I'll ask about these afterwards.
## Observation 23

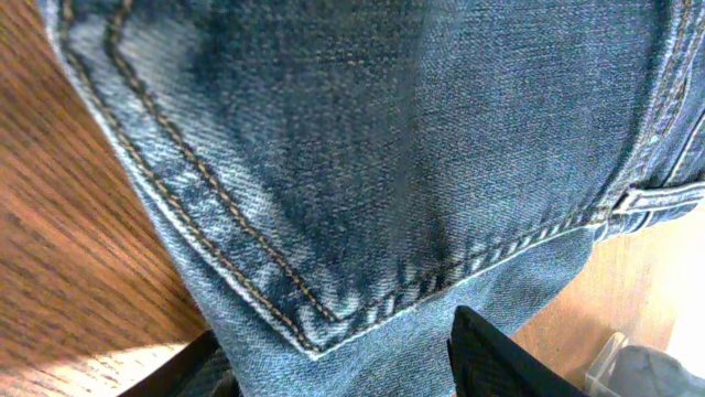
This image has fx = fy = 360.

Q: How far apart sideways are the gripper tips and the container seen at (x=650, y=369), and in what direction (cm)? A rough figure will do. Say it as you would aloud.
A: Right twenty-nine centimetres
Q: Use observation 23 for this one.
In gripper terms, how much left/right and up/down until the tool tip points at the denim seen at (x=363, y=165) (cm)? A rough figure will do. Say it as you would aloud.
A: Right zero centimetres; up five centimetres
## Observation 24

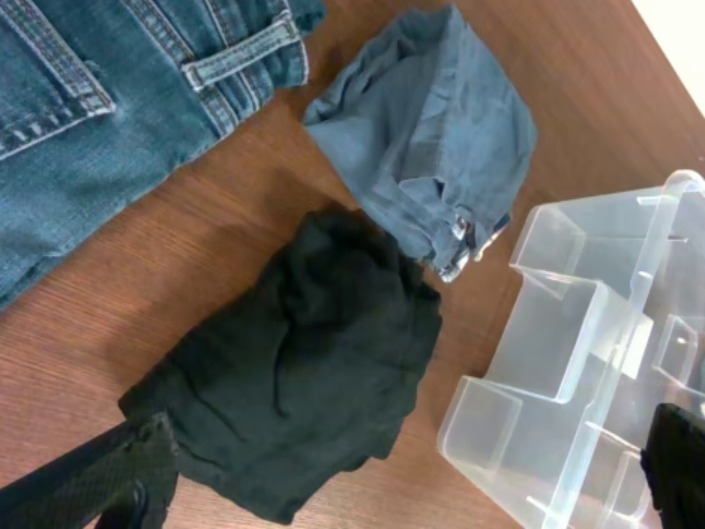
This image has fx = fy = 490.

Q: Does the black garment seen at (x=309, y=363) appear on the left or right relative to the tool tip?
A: Left
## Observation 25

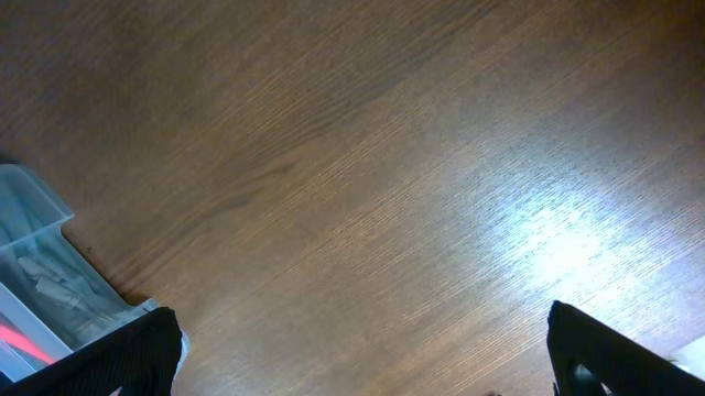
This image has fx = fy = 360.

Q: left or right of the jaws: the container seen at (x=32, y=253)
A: Left
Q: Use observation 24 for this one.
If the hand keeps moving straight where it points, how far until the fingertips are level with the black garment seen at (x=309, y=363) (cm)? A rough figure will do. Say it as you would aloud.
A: Fifteen centimetres
